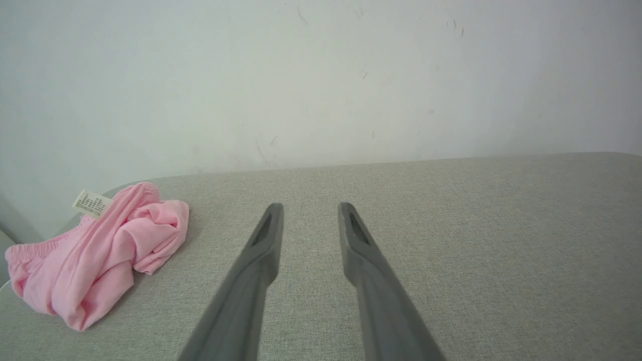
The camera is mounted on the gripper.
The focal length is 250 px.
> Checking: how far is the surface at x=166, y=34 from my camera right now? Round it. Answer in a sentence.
From the viewpoint of this photo, the surface at x=166, y=34 is 45 cm away.
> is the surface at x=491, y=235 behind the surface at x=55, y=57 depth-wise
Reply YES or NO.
NO.
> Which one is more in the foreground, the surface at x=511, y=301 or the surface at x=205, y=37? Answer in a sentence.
Between the surface at x=511, y=301 and the surface at x=205, y=37, the one more in the foreground is the surface at x=511, y=301.
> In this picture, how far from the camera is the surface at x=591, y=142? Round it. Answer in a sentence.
The z-distance from the camera to the surface at x=591, y=142 is 63 cm.
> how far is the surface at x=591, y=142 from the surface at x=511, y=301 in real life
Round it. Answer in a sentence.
Taking depth into account, the surface at x=511, y=301 and the surface at x=591, y=142 are 72 cm apart.
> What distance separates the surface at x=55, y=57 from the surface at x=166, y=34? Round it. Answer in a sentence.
The vector from the surface at x=55, y=57 to the surface at x=166, y=34 has a length of 23 cm.
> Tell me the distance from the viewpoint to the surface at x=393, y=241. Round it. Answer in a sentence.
The camera is separated from the surface at x=393, y=241 by 27 cm.
